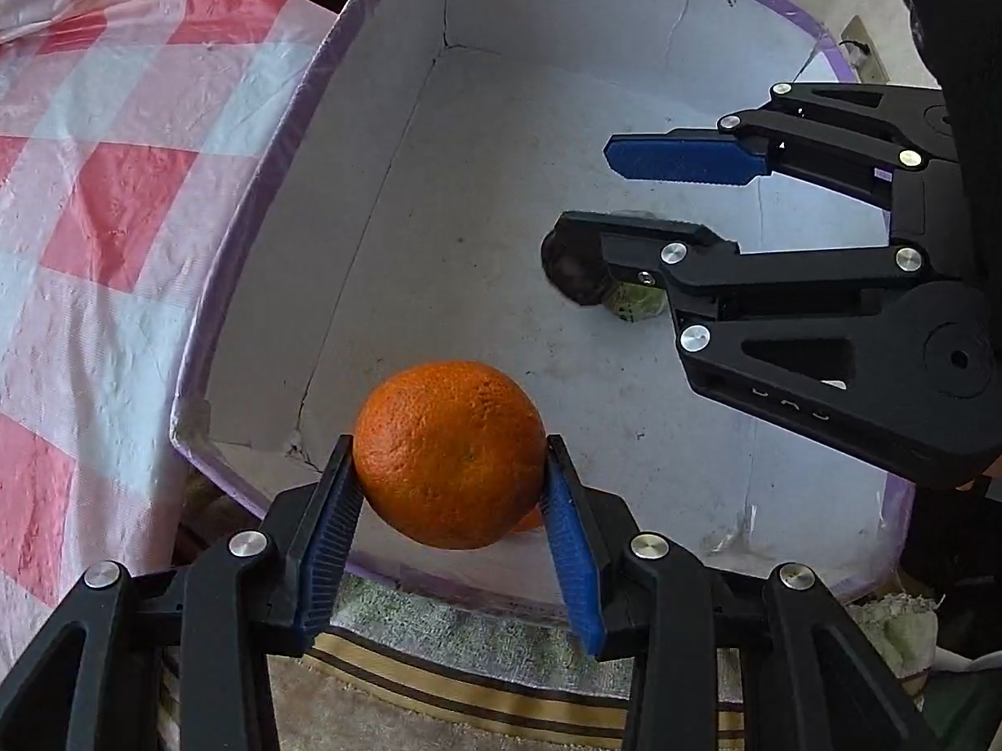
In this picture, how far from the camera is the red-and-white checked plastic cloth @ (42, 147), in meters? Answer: 0.158m
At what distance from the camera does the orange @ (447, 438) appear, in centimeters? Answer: 9.9cm
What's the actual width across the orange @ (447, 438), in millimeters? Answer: 41mm
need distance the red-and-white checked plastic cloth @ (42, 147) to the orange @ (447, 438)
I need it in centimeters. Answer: 21.7cm
